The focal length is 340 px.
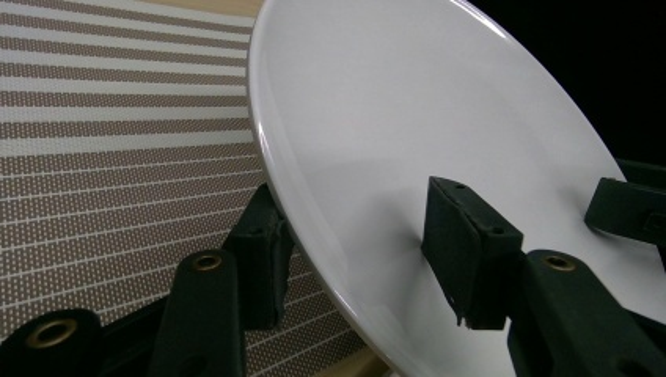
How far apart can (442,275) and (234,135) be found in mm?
192

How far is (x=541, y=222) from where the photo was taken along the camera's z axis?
153 mm

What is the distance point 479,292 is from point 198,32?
0.983 feet

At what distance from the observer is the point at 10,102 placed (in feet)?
0.601

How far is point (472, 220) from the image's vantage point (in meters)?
0.075

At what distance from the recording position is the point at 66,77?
0.677 ft

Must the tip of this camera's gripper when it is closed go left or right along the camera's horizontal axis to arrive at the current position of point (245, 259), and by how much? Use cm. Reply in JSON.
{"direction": "left", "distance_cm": 2.8}

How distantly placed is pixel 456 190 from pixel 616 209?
113 mm

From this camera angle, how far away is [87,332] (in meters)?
0.056

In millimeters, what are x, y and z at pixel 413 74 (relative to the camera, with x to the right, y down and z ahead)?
(38, -53, 159)

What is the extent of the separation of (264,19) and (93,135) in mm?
147

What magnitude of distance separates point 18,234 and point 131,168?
0.191ft

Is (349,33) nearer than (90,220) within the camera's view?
Yes

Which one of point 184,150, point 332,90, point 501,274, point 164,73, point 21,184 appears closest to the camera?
point 501,274

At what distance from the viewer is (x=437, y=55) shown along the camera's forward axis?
172 millimetres

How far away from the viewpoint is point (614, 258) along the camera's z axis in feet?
0.502

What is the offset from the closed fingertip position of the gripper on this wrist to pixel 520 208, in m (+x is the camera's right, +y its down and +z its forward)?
(0.075, 0.001, 0.039)

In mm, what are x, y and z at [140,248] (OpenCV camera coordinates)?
(-98, 31, 173)

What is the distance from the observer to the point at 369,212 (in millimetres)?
99

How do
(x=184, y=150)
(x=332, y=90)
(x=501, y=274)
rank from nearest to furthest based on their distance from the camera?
1. (x=501, y=274)
2. (x=332, y=90)
3. (x=184, y=150)

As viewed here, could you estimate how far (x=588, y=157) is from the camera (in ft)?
0.598

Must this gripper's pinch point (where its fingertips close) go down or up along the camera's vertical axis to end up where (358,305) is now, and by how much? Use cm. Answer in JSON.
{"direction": "down", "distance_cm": 1.9}

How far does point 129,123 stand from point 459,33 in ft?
0.660

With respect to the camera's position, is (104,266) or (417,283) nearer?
(417,283)

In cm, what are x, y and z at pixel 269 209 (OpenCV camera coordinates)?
(-1.5, 0.5, 8.3)

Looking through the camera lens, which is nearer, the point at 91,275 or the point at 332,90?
the point at 332,90

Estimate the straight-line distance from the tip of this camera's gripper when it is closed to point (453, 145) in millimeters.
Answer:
63
